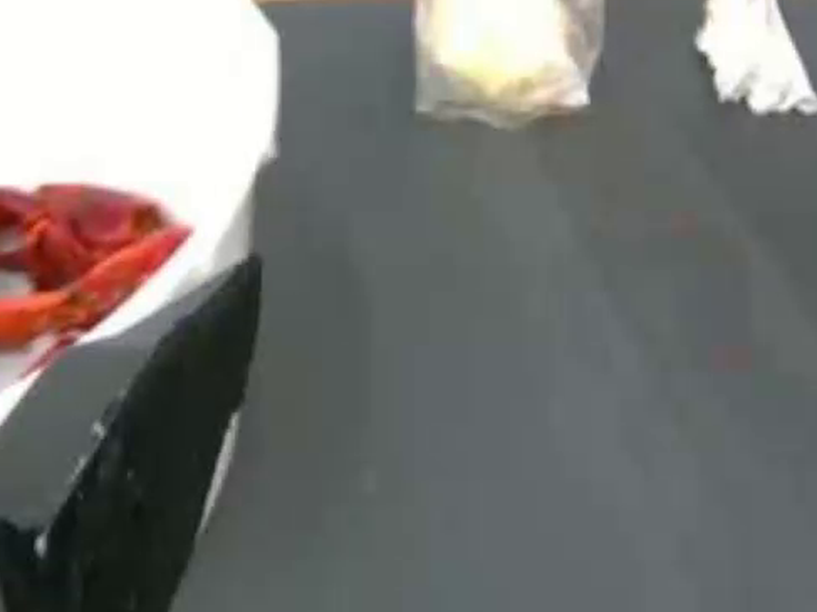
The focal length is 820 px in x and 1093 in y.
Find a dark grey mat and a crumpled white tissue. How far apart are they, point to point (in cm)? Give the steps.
Dark grey mat: pixel (579, 373), depth ≈ 30.3 cm
Crumpled white tissue: pixel (755, 29), depth ≈ 45.3 cm
Difference across the image ≈ 17.5 cm
Depth difference = 45.3 - 30.3 = 15.0 cm
Total distance = sqrt(difference across the image^2 + depth difference^2) = sqrt(17.5^2 + 15.0^2) = 23.0 cm
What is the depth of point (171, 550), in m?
0.102
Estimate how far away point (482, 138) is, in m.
0.403
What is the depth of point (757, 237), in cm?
37.0
